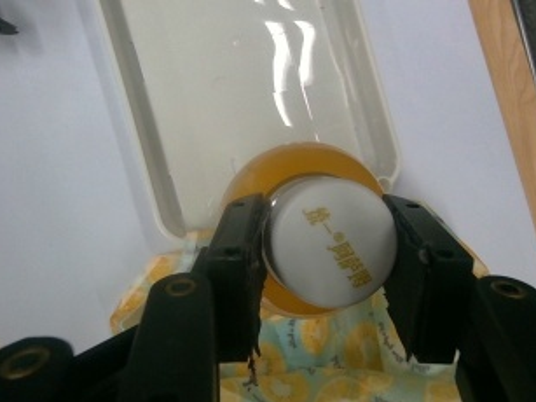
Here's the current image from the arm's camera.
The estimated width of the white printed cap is 0.032 meters.
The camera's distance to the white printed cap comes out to 0.093 meters.
